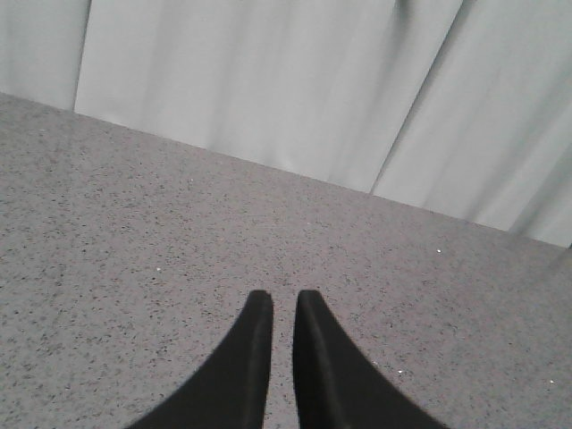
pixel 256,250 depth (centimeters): 48
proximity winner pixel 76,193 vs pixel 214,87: pixel 76,193
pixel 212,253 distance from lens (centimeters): 45
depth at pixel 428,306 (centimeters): 50
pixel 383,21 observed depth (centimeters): 54
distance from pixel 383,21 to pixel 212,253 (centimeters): 35
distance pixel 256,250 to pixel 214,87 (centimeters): 23
